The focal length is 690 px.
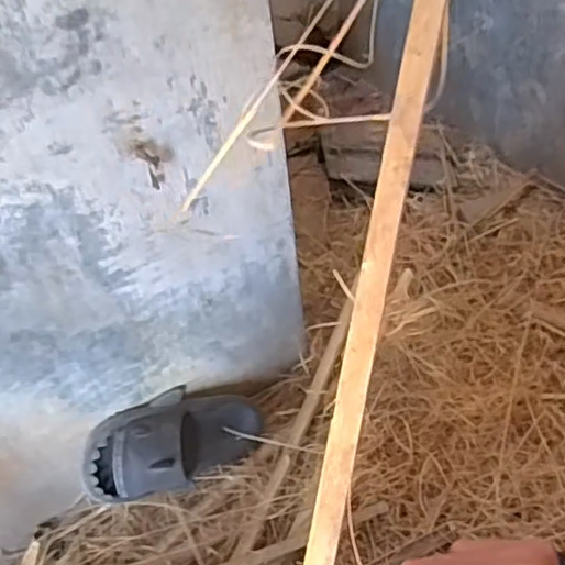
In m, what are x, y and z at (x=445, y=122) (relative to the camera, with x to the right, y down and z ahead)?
(0.365, -0.336, 1.598)

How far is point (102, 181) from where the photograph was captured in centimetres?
78.6

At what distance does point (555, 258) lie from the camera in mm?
1247

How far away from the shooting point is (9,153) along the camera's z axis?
2.321 feet

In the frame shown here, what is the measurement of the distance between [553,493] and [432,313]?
31.7 centimetres

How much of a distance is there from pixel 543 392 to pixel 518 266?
28.6 cm

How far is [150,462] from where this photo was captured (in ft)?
3.129

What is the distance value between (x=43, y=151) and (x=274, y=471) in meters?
0.563

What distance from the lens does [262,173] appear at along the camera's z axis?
912mm

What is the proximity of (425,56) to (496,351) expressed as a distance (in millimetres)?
899

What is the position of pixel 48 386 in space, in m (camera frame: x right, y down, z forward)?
(-0.291, 0.137, 0.878)

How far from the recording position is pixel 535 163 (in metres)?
1.509

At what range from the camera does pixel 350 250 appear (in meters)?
1.395

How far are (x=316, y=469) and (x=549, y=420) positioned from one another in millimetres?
367

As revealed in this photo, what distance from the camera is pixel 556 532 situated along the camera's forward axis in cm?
87.9

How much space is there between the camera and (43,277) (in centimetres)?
79.5

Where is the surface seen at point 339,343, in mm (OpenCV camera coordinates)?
(99, 111, 1179)
